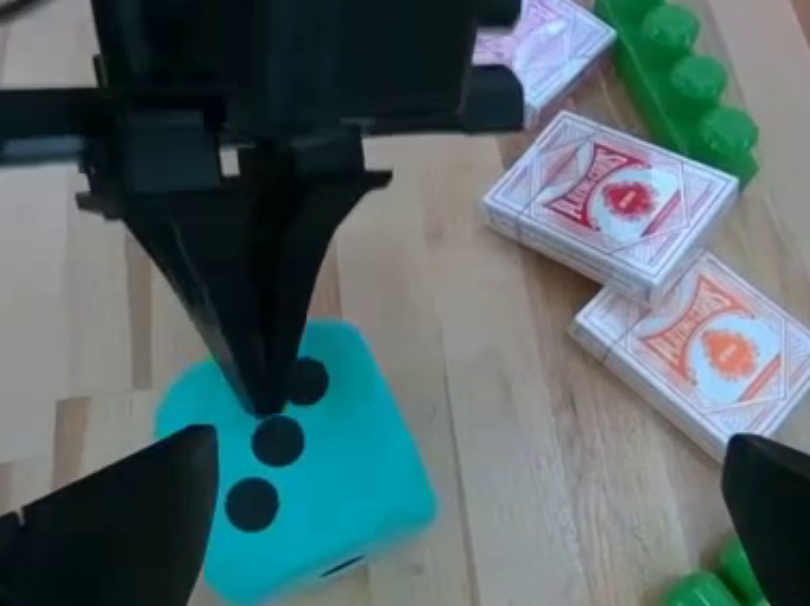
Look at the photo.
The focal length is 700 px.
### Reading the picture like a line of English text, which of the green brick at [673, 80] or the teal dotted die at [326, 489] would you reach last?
The green brick

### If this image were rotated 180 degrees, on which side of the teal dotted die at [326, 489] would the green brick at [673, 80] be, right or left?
Left

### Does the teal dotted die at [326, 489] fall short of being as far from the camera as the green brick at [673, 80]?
Yes

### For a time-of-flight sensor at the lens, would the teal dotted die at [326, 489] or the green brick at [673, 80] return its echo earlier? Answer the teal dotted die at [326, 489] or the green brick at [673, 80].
The teal dotted die

